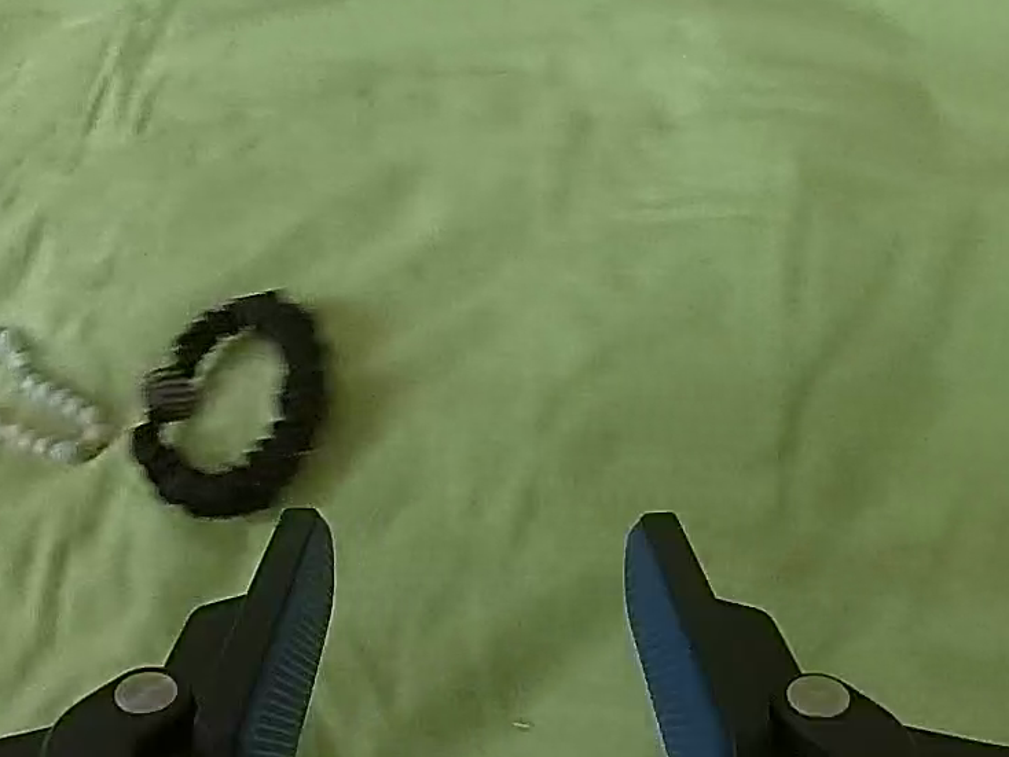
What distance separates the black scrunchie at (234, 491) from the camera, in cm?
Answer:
about 17.8 centimetres
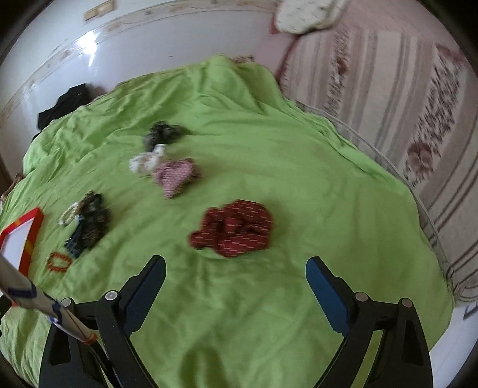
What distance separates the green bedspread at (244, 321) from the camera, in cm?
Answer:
about 14.5 centimetres
